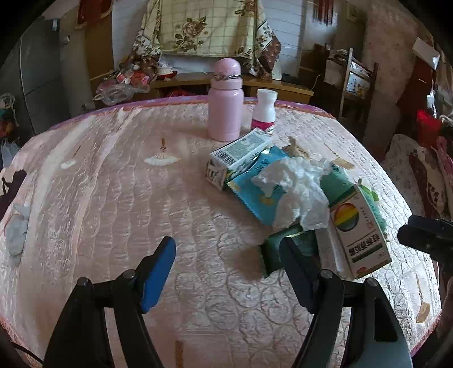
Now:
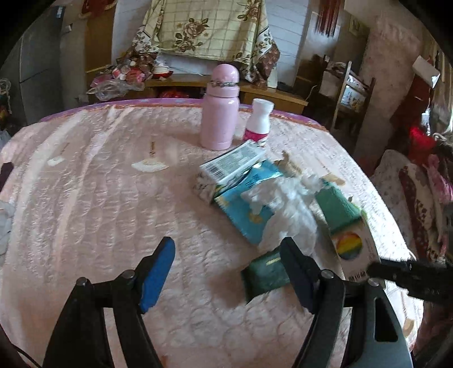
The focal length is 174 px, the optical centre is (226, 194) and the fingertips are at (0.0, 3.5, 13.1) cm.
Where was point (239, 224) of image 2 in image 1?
[252, 207]
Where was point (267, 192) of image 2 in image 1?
[275, 173]
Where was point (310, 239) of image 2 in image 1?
[324, 214]
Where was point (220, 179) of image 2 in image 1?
[230, 164]
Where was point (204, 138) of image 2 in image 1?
[212, 130]
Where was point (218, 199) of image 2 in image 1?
[230, 184]
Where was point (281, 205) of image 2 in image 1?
[291, 183]
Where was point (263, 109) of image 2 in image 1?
[268, 99]
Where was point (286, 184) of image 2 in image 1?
[293, 162]
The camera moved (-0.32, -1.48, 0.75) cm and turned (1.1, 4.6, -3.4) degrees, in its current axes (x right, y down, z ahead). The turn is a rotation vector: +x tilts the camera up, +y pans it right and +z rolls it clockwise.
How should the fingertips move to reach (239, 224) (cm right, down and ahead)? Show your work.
Same point in image 1: (252, 207)
Lens distortion: small
Without the rotation = (252, 207) rotated by (-1.1, -4.6, 3.4) degrees = (237, 211)
Shift in y = 211 - 224 = -13 px
Pixels from centre = 211 - 194 = 17 px
Depth = (focal length * move down - pixels from centre * move ahead) / shift = (174 * (-1.48) - 17 * 0.75) / (-13) = (-257.52 - 12.75) / (-13) = -270.27 / (-13) = 20.8 cm
Right of the camera = (x - centre x) * depth / focal length = (239 - 226) * 20.8 / 174 = 1.6 cm
Down from the camera = (y - centre y) * depth / focal length = (224 - 194) * 20.8 / 174 = 3.6 cm
Offset = (right, down, depth) - fingertips = (1.6, 3.6, 20.8) - (0.0, 3.5, 13.1) = (1.6, 0.1, 7.7) cm
Is that point where the fingertips would close? no
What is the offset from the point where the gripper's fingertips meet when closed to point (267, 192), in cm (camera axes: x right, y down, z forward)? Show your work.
Same point in image 1: (275, 173)
Lens distortion: small
Without the rotation = (275, 173) rotated by (-1.1, -4.6, 3.4) degrees = (261, 179)
Shift in y = 179 - 192 = -13 px
Pixels from centre = 179 - 194 = -15 px
Depth = (focal length * move down - pixels from centre * move ahead) / shift = (174 * (-1.48) - (-15) * 0.75) / (-13) = (-257.52 - (-11.25)) / (-13) = -246.27 / (-13) = 18.9 cm
Right of the camera = (x - centre x) * depth / focal length = (267 - 226) * 18.9 / 174 = 4.5 cm
Down from the camera = (y - centre y) * depth / focal length = (192 - 194) * 18.9 / 174 = -0.2 cm
Offset = (right, down, depth) - fingertips = (4.5, -0.2, 18.9) - (0.0, 3.5, 13.1) = (4.5, -3.7, 5.8) cm
Is that point where the fingertips would close? no
